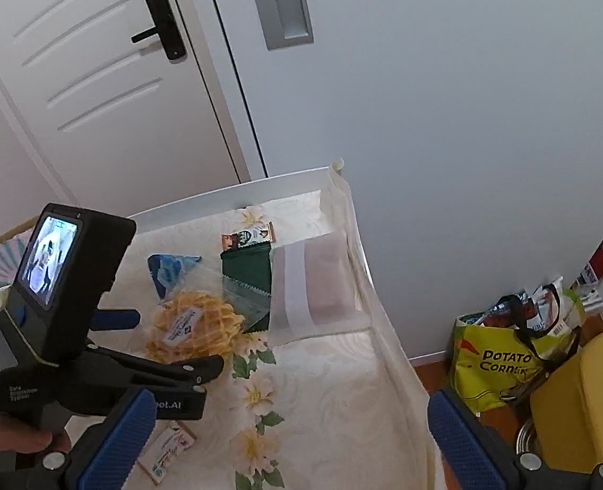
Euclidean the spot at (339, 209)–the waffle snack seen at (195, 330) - 169 millimetres
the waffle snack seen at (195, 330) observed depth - 245 millimetres
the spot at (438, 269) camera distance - 574 millimetres
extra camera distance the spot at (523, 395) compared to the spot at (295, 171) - 300 millimetres
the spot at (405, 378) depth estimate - 187 millimetres
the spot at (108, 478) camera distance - 58 millimetres
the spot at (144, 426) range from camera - 85 millimetres
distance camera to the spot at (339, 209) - 306 millimetres
